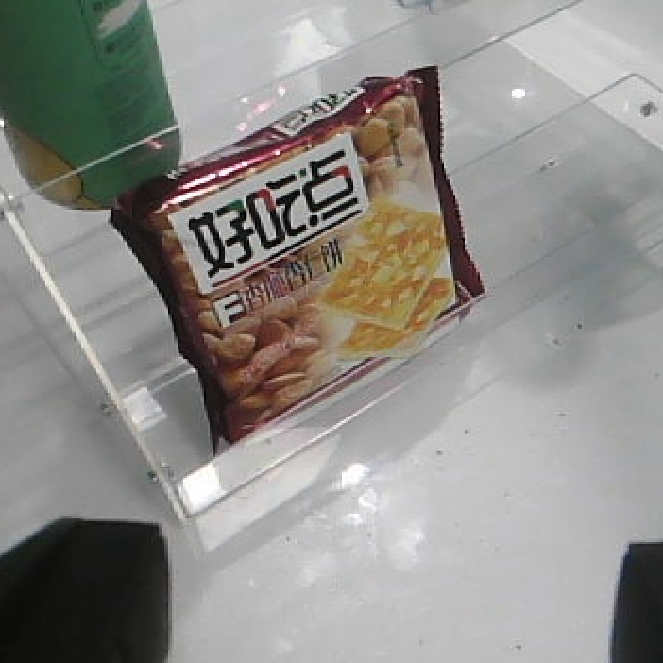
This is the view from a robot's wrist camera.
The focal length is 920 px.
What's the z-distance of the green bottle from the camera?
(A) 12.4 inches
(B) 25.4 inches
(A) 12.4 inches
Before the grasp: does the maroon-edged cracker packet fit within a 10 inches grip aperture?
(A) No
(B) Yes
(B) Yes
